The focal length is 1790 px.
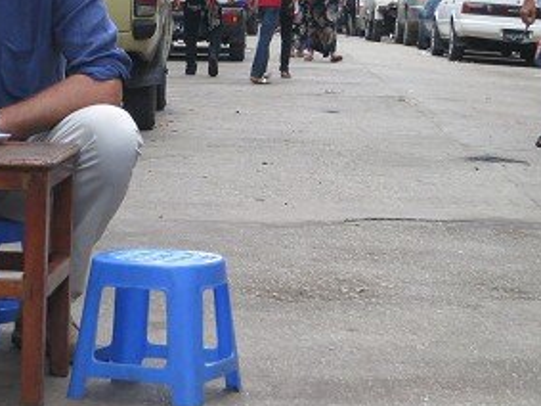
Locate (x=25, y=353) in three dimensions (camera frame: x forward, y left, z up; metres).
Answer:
(4.45, 0.61, -0.37)

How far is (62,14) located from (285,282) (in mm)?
2002

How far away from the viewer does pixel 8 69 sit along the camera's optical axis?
512 cm

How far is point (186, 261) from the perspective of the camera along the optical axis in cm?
482

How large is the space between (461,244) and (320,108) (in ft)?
27.0

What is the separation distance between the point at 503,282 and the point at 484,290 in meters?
0.20

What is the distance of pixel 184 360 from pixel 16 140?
799mm

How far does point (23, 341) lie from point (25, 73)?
1.00 meters

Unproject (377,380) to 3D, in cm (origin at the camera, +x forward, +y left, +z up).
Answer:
(516, -30, -50)

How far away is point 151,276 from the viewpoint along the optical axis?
15.5 ft

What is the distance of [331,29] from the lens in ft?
86.2

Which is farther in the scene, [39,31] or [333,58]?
[333,58]

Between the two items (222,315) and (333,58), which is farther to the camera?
(333,58)

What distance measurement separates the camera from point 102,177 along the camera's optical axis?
4926mm

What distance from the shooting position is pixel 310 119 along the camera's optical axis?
14.7 meters

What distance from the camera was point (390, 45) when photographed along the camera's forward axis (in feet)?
126

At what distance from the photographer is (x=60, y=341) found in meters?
4.94

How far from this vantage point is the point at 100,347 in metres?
5.27

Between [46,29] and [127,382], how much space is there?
1.04 m

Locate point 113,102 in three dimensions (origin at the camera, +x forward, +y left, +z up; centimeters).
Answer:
(505, 44, 28)
